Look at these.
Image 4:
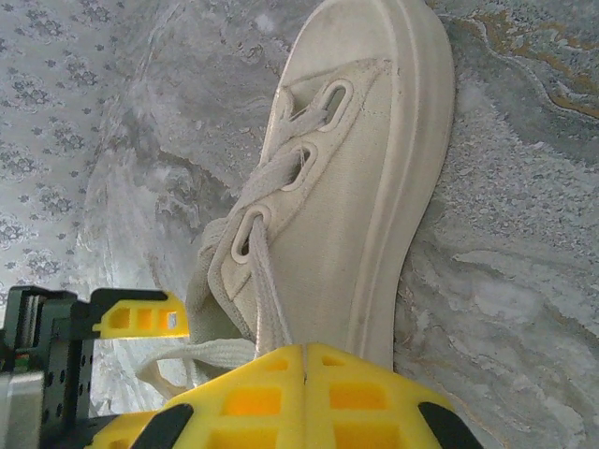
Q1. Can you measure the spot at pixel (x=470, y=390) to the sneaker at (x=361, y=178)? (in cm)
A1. 10.1

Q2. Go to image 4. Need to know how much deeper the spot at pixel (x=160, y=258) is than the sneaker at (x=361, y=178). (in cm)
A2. 23.0

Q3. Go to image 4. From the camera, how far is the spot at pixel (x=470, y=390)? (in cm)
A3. 15.3

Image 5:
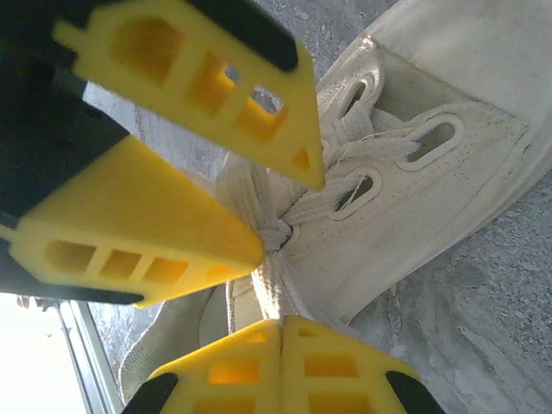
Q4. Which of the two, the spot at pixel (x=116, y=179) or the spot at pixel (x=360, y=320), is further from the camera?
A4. spot at pixel (x=360, y=320)

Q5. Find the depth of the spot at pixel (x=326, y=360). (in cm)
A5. 7.2

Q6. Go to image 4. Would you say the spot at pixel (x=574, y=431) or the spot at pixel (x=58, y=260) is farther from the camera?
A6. spot at pixel (x=58, y=260)

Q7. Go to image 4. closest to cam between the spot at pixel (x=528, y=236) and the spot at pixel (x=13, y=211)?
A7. spot at pixel (x=528, y=236)

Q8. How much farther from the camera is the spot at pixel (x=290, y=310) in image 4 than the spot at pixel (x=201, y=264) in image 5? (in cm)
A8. 4.7

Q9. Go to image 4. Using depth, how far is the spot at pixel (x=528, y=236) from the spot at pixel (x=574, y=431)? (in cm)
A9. 7.0

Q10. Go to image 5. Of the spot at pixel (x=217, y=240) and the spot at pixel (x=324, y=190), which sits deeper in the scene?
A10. spot at pixel (x=324, y=190)

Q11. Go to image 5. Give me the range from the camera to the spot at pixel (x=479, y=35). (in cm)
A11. 10.8

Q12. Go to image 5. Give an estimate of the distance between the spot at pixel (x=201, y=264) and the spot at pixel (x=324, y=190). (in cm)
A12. 5.4

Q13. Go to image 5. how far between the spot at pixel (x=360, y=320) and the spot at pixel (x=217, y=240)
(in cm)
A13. 11.5

